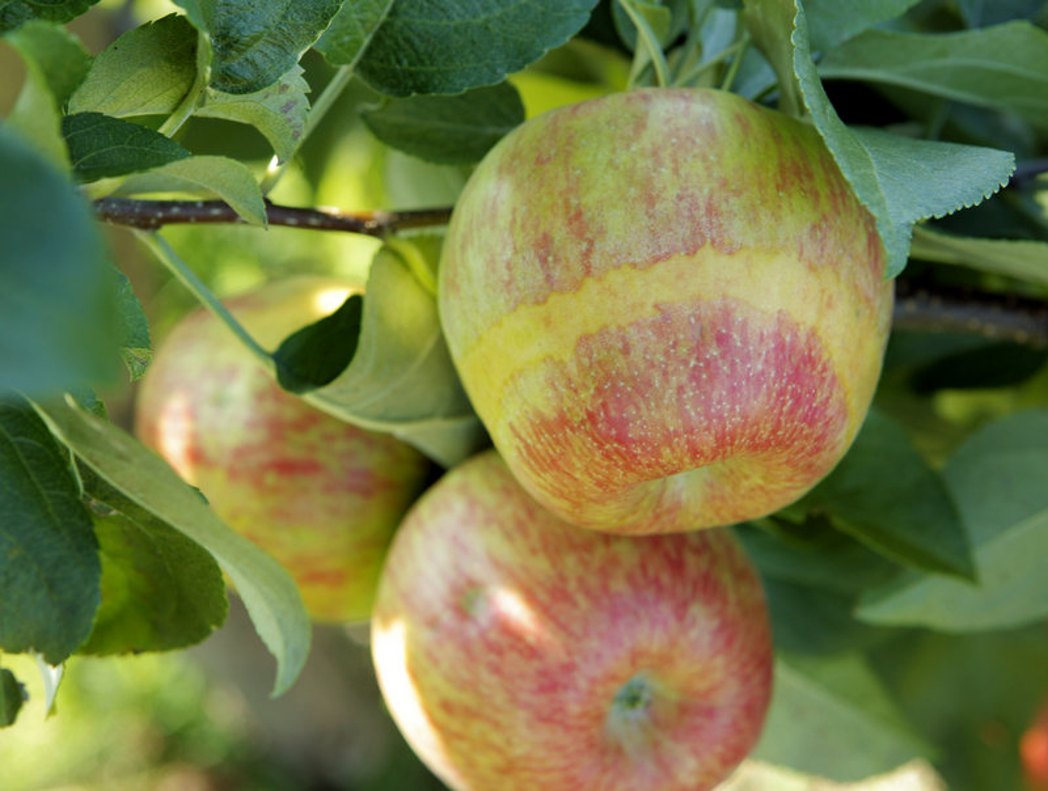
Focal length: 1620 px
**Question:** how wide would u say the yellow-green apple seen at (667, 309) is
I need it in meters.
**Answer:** 0.075 metres.

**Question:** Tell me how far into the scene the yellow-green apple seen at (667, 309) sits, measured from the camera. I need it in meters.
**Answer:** 0.257 metres.

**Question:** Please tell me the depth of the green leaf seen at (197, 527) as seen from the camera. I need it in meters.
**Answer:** 0.256 metres.

